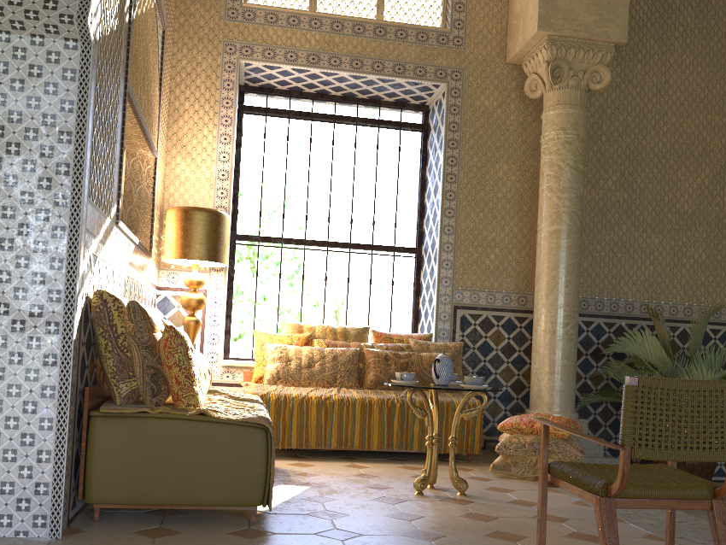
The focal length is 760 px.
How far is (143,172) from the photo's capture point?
8529mm

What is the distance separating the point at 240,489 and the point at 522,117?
7338 millimetres

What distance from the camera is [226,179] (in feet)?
32.6

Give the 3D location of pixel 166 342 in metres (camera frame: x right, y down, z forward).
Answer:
(-1.37, 0.49, 5.26)

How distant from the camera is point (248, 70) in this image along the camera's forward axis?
10.5m

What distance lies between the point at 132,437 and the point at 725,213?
9.35m

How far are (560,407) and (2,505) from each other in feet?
22.3

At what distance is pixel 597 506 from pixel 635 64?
8.76 meters

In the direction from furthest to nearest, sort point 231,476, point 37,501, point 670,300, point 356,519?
point 670,300
point 356,519
point 231,476
point 37,501

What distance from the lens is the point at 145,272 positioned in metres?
8.34

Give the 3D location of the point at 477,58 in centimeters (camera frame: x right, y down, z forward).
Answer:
(157, -294, 1066)

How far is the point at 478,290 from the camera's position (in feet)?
34.0

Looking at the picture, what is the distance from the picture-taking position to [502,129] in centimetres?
1064

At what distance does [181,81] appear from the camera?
9963 millimetres

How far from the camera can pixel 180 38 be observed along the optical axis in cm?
1000

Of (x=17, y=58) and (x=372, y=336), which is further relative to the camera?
(x=372, y=336)

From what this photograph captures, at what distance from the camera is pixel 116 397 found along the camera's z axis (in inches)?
207

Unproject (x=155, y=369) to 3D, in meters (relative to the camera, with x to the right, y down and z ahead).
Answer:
(-1.47, 0.69, 5.31)

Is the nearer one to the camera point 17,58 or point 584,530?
point 17,58

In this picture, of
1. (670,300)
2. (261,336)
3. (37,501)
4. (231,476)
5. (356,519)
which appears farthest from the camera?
(670,300)

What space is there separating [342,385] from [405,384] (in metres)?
2.64

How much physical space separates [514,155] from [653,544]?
6.47 m

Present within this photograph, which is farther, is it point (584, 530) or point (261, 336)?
point (261, 336)
